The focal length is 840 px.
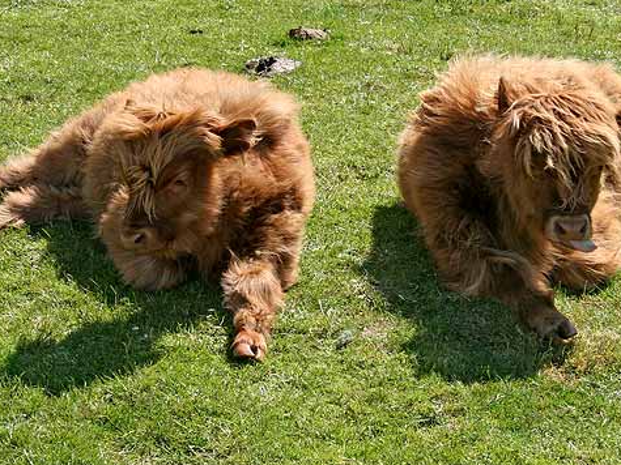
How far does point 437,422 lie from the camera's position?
4.92 m

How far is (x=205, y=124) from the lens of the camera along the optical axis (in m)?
5.78

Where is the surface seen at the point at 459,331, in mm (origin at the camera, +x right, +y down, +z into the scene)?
(1024, 678, 5811)

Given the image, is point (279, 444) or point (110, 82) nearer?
point (279, 444)

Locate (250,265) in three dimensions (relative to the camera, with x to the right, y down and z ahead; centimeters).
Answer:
(-44, 24, 617)

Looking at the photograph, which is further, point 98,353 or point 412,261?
point 412,261

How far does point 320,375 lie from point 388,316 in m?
0.89

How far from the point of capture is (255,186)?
6399mm

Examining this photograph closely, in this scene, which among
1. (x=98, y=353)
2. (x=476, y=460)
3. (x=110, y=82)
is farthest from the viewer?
(x=110, y=82)

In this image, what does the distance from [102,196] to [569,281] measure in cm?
362

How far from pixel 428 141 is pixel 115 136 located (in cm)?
247

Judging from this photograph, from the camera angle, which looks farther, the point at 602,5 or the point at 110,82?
the point at 602,5

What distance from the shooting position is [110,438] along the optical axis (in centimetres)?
474

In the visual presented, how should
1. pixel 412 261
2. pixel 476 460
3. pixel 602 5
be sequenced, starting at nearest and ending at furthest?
1. pixel 476 460
2. pixel 412 261
3. pixel 602 5

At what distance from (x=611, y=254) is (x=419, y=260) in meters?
1.46

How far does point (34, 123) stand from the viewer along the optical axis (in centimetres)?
908

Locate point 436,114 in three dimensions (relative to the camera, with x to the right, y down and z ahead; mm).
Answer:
(1017, -959, 6833)

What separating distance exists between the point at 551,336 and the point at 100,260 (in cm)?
344

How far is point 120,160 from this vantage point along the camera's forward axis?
574 cm

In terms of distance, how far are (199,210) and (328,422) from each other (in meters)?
1.84

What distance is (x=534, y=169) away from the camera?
5535mm

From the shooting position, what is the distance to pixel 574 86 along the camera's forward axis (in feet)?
19.2

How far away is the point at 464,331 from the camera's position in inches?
228
